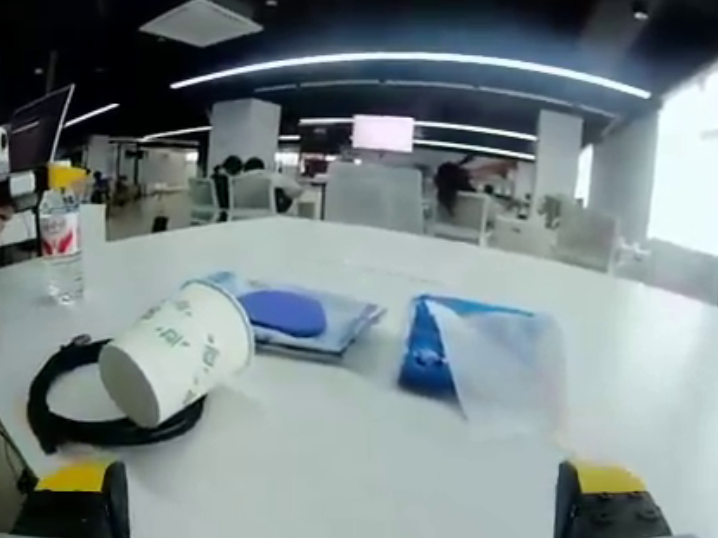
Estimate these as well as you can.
### Determine the distance from the surface at <568, 32> to the surface at <179, 26>. In cm, please. Digits only.
379.8

### How far is the surface at <130, 289> from where the picture was taken? In cm, please. Digits only.
42.2

### What depth would a depth sensor at the camera report for the surface at <61, 410>? In cm, please. Digits only.
17.5

### Distance of the surface at <568, 32> from the lens? In cm, please. Digits only.
262.8

### Could you figure out which of the surface at <179, 26> and the surface at <488, 42> is farther away?
surface at <488, 42>

### Nearer to camera: the surface at <274, 422>, or the surface at <573, 350>?
surface at <274, 422>

### Measure the surface at <130, 289> to the surface at <274, 422>, straight line. In cm, please. Digits only.
33.4

